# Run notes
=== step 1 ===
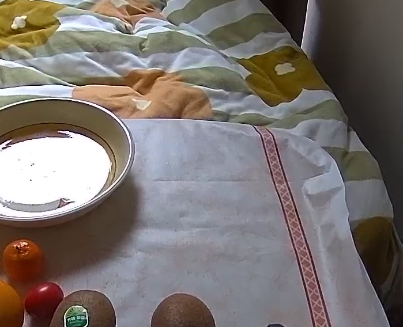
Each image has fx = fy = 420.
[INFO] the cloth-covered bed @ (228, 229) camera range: 42.3 centimeters
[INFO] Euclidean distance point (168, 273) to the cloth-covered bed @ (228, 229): 8.1 centimeters
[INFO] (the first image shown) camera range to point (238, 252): 40.5 centimeters
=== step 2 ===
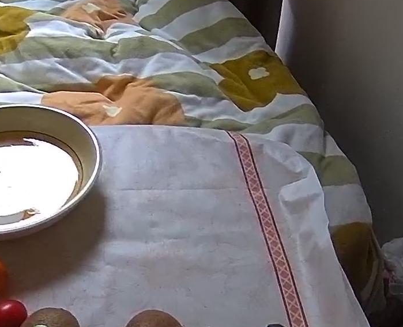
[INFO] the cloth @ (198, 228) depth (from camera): 41.2 centimeters
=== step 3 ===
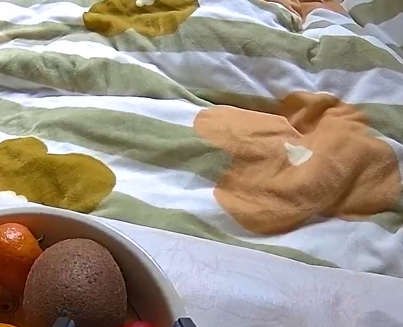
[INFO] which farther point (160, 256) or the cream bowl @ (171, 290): point (160, 256)
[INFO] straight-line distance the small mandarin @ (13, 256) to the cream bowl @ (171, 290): 8.8 centimeters
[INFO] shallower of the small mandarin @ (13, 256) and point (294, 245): the small mandarin @ (13, 256)
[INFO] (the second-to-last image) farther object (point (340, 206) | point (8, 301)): point (340, 206)
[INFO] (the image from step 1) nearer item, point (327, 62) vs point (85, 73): point (85, 73)
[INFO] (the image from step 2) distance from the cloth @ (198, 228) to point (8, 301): 19.2 centimeters
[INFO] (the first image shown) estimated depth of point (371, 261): 69.0 centimeters
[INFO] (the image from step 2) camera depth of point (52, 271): 34.3 centimeters
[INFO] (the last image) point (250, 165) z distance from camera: 53.9 centimeters
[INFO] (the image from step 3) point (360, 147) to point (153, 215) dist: 28.2 centimeters
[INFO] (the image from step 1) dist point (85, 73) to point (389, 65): 77.1 centimeters
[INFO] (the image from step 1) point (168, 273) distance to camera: 37.4 centimeters
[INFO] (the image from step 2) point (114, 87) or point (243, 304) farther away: point (114, 87)
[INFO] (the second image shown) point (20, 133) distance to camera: 46.4 centimeters
